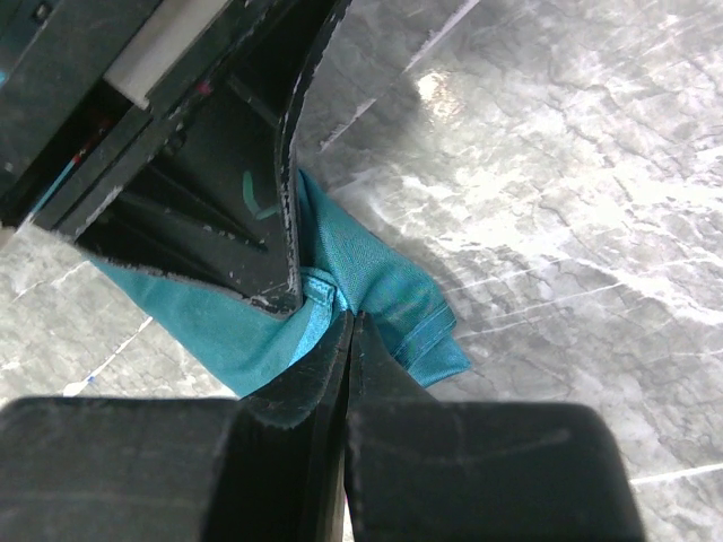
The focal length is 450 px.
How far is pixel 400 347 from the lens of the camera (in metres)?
0.15

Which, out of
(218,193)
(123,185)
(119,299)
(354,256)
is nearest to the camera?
(123,185)

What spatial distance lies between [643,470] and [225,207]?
183mm

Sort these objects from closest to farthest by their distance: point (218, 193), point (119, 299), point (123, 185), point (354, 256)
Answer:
point (123, 185), point (218, 193), point (354, 256), point (119, 299)

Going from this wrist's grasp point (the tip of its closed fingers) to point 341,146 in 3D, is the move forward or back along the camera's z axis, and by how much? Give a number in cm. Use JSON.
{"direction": "forward", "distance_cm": 1.9}

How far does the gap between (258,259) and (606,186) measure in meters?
0.12

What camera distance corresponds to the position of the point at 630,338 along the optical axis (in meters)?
0.16

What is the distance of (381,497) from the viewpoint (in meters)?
0.03

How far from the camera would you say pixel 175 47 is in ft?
0.26

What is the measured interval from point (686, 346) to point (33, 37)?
0.675 ft

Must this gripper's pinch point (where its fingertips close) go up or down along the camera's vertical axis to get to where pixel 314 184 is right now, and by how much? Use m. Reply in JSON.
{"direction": "up", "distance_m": 0.050}

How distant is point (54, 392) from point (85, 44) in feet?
0.68

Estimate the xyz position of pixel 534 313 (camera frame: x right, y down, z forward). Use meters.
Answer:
(0.062, 0.017, 0.167)

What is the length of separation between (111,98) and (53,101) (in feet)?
0.05

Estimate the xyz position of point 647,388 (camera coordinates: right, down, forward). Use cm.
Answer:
(10.4, 4.5, 16.5)

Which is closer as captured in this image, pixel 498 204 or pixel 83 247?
pixel 83 247

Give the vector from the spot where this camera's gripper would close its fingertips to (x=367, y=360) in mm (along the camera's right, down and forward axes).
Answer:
(5, 2, -50)

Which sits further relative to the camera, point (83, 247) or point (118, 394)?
point (118, 394)

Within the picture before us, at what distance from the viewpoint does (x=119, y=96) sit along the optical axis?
3.65 inches

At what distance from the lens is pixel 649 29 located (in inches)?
5.60

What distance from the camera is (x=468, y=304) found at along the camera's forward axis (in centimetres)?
17.1

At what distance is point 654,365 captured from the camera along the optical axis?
0.535 feet

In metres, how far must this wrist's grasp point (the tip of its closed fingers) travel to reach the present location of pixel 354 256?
0.02

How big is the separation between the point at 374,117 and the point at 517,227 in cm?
6.6

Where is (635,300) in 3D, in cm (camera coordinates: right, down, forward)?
(9.6, 1.2, 16.0)

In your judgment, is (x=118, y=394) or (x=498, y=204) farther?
(x=118, y=394)

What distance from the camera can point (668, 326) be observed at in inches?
6.28
